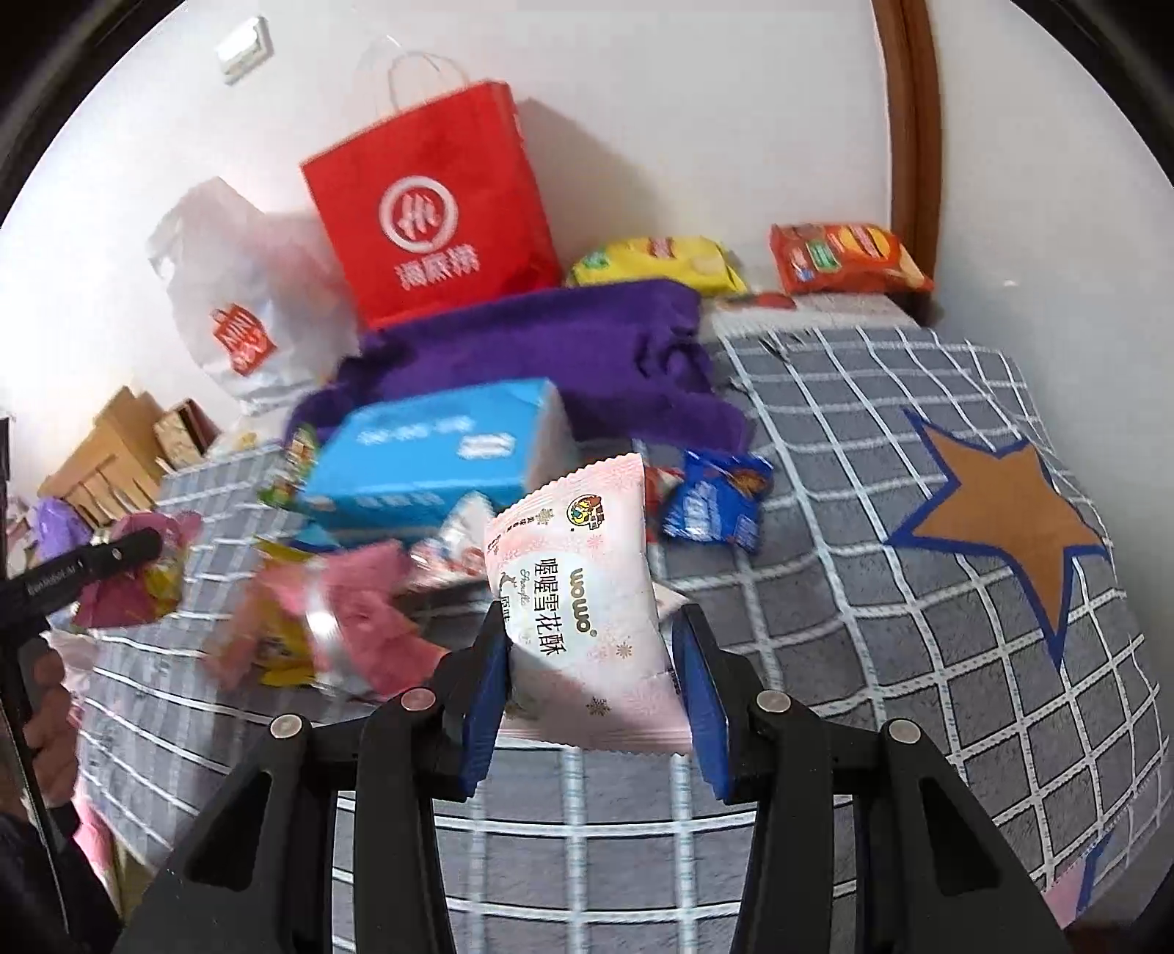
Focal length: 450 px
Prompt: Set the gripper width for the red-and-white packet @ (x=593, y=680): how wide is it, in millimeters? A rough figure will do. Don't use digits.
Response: Thirty-four millimetres.

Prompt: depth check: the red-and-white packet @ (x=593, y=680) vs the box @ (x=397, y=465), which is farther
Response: The box.

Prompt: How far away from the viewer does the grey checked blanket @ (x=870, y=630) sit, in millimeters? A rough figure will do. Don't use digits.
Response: One hundred sixty-six millimetres.

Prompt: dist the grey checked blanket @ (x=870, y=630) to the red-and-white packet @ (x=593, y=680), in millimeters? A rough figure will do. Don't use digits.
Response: One hundred forty-four millimetres.

